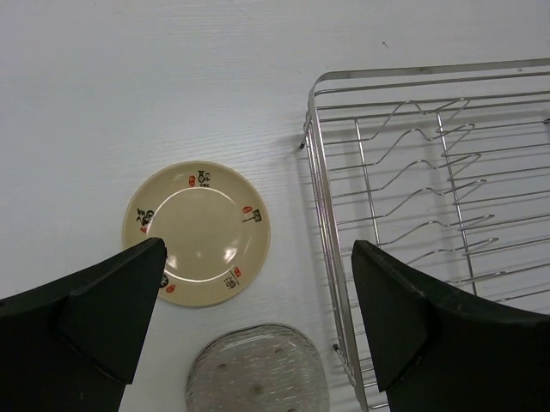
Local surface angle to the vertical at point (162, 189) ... 62 degrees
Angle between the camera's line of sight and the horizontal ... 77 degrees
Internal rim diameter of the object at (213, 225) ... 14 cm
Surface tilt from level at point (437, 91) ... 3 degrees
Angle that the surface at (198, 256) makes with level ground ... 2 degrees
